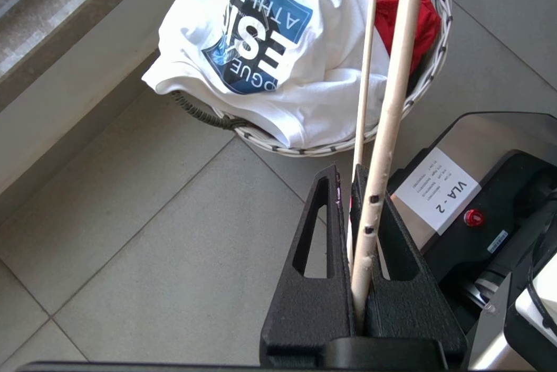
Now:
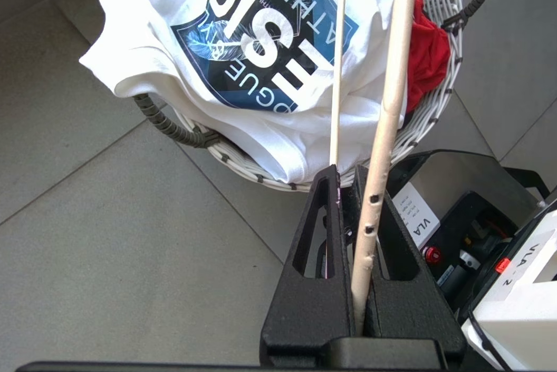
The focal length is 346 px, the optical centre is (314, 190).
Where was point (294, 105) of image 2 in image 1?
[275, 80]
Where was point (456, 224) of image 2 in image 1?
[503, 187]
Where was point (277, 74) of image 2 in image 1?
[261, 61]
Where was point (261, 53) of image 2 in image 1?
[248, 49]
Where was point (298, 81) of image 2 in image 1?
[275, 62]
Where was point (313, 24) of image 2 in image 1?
[275, 17]
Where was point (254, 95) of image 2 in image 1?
[250, 80]
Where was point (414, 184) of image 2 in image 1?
[443, 149]
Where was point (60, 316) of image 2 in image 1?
[182, 291]
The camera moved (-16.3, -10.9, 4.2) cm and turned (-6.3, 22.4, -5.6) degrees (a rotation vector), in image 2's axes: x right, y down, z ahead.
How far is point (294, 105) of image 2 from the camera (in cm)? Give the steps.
In image 1: (275, 80)
Lens distortion: small
Without the rotation = (275, 80) rotated by (6.3, -22.4, 5.6) degrees = (134, 7)
Disparity in x = 134 − 294 = -160 px
Pixels from centre = 134 − 314 = -180 px
Depth = (focal length × move right − pixels from centre × move ahead) / disparity = (346 × (-16.3) − (-180) × 4.2) / (-160) = (-5639.8 − (-756)) / (-160) = -4883.8 / (-160) = 30.5 cm
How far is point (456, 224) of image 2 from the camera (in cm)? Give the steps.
In image 1: (503, 187)
Lens distortion: small
Without the rotation = (503, 187) rotated by (6.3, -22.4, 5.6) degrees = (354, 161)
Disparity in x = 354 − 456 = -102 px
Pixels from centre = 354 − 314 = 40 px
Depth = (focal length × move right − pixels from centre × move ahead) / disparity = (346 × (-16.3) − 40 × 4.2) / (-102) = (-5639.8 − 168) / (-102) = -5807.8 / (-102) = 56.9 cm
